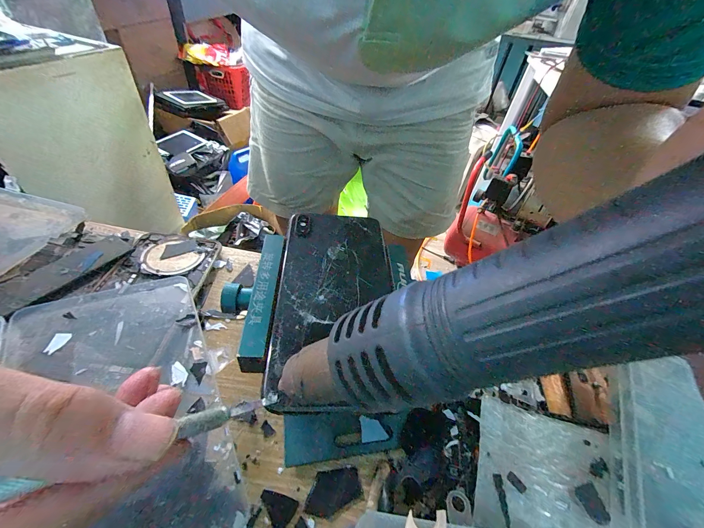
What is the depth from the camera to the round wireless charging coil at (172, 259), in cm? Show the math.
Opposite edges: (139, 260), (205, 254)
Physical span across the line of sight ≈ 6.1 cm
Span in the image = sqrt((205 - 139)^2 + (260 - 254)^2) = 66 px
Focal length ≈ 300 px
Distance = focal length * physical span / span in the image = 300 * 6.1 / 66 = 27.7 cm
